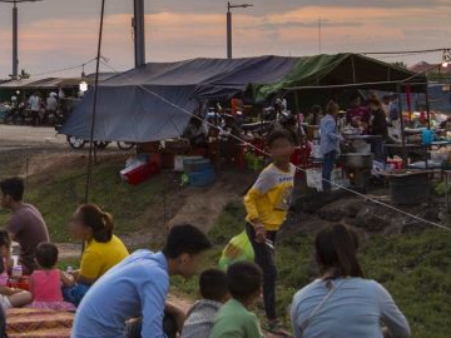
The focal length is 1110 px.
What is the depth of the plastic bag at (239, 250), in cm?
892.2
